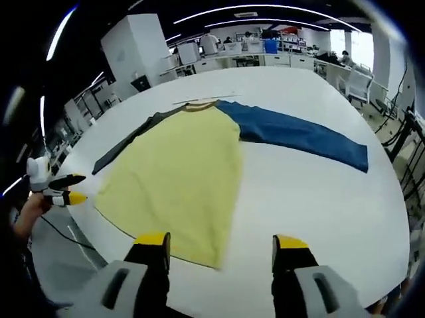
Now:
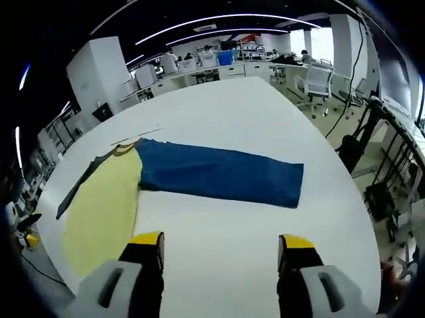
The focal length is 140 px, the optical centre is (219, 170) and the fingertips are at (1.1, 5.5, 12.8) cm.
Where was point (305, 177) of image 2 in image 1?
[368, 155]
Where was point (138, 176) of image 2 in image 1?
[236, 128]
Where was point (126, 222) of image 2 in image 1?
[230, 169]
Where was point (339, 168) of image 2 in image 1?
[385, 160]
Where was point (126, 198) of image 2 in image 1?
[229, 145]
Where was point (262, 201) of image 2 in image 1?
[347, 163]
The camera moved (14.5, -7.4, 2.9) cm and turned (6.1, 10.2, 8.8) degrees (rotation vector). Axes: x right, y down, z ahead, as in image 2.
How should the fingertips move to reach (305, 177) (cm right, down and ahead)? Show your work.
Same point in image 1: (368, 155)
Lens distortion: too large to triangulate
Depth: about 21.5 cm
Right of the camera: about 15.3 cm
Down from the camera: about 1.3 cm
From the fingertips = (right, down, depth) - fingertips = (15.3, 1.3, 21.5) - (1.1, 5.5, 12.8) = (14.2, -4.2, 8.7) cm
Between the fingers? no
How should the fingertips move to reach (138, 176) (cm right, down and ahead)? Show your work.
Same point in image 1: (236, 128)
Lens distortion: too large to triangulate
Depth: about 28.5 cm
Right of the camera: about -18.7 cm
Down from the camera: about 1.5 cm
From the fingertips = (right, down, depth) - fingertips = (-18.7, 1.5, 28.5) - (1.1, 5.5, 12.8) = (-19.8, -4.0, 15.7) cm
Between the fingers? no
